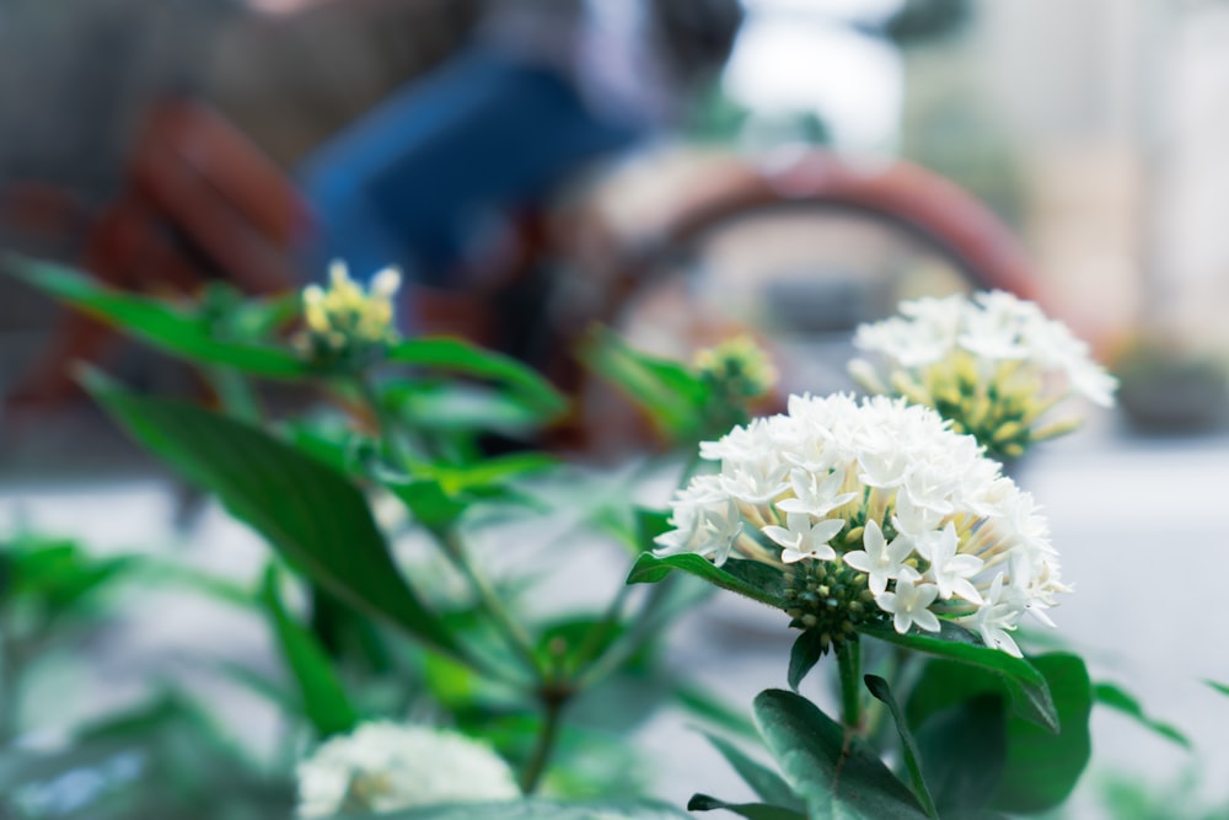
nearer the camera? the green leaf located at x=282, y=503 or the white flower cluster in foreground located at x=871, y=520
the white flower cluster in foreground
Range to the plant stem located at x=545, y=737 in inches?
around 12.8 inches
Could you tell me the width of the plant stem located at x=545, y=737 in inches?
around 0.2 inches
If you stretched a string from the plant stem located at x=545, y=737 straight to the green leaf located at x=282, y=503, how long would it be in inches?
around 3.2 inches
